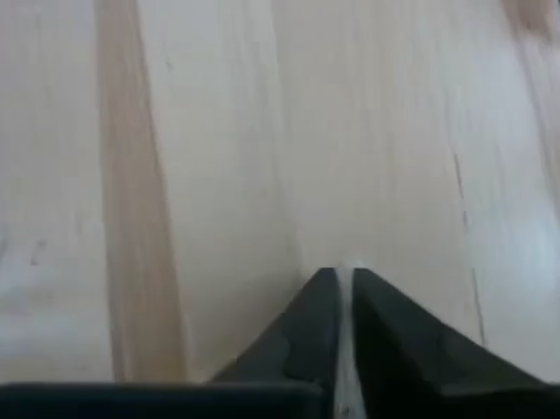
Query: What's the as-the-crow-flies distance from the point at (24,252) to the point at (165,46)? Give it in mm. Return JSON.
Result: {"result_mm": 52}
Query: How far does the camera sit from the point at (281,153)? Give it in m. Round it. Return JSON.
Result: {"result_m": 0.11}
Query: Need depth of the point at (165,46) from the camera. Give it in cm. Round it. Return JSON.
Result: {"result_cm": 10}
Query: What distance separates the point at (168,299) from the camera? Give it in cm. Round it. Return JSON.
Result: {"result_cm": 10}
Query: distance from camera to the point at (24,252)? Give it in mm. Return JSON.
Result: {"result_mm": 91}
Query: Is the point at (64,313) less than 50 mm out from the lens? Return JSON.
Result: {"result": false}
